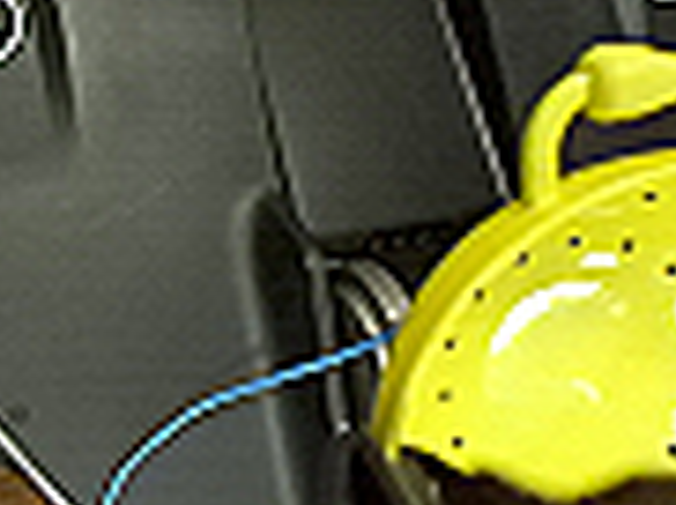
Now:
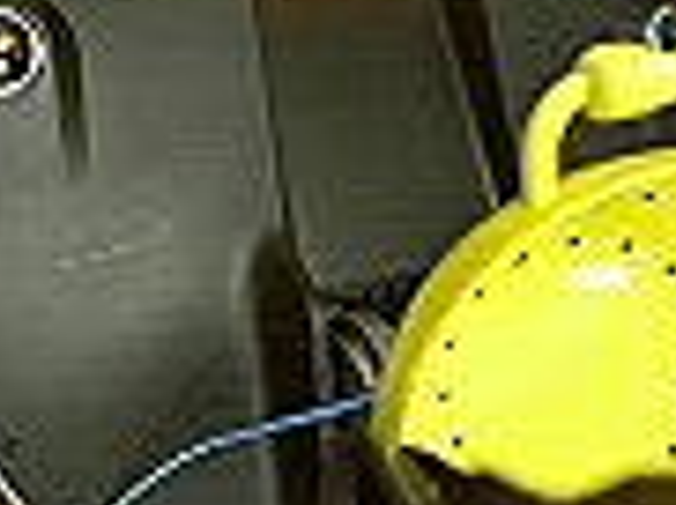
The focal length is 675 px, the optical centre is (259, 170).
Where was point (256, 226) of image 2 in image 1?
[251, 185]
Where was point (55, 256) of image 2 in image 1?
[51, 224]
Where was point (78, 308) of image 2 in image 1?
[77, 274]
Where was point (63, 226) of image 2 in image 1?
[56, 194]
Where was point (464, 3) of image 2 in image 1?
out of view
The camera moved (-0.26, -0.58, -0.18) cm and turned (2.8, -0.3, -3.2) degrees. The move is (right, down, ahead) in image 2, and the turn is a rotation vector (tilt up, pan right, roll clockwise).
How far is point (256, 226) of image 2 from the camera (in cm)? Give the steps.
Match in image 1: (251, 185)
Lens distortion: small
Without the rotation = (251, 185) rotated by (-2.8, 0.3, 3.2) degrees = (253, 218)
Shift in y = 218 - 226 = -8 px, too small to triangulate
Estimated depth ~ 43.9 cm
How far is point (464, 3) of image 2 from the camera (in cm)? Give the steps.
Match in image 1: out of view, so can't triangulate
Estimated depth ~ 55.6 cm
